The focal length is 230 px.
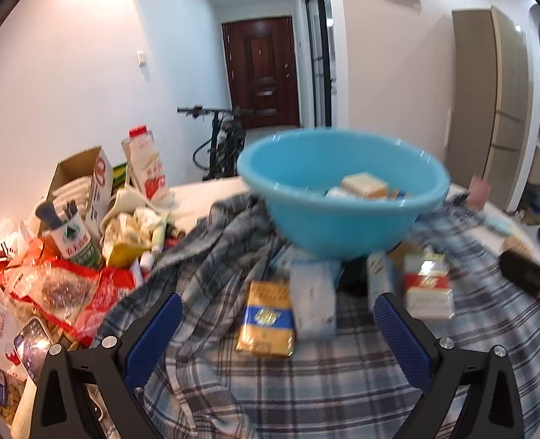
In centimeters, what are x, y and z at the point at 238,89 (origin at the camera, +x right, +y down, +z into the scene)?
(-56.7, -227.0, 349.2)

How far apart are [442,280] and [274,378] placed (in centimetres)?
20.9

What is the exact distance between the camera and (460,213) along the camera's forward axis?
0.343 metres

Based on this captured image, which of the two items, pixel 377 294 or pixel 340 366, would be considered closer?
pixel 340 366

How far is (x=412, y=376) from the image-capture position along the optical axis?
0.056 metres

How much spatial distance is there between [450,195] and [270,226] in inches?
17.16

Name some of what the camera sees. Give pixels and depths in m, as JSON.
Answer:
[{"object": "glossy light-blue plastic basin", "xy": [342, 205], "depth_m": 0.189}]

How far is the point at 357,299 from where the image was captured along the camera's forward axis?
9.74 inches

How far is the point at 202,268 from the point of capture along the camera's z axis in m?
0.255

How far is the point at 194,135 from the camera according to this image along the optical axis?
1.897 m

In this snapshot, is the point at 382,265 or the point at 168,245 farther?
the point at 168,245

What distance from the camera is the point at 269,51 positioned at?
10.158 feet

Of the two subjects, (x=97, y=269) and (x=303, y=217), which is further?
(x=97, y=269)

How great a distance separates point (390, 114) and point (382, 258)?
1568 millimetres

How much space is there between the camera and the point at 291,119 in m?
3.815

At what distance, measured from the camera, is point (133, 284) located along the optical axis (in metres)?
0.266

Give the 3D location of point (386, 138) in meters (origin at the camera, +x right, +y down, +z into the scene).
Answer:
(0.218, -0.155, 0.372)

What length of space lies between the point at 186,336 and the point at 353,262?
214 millimetres
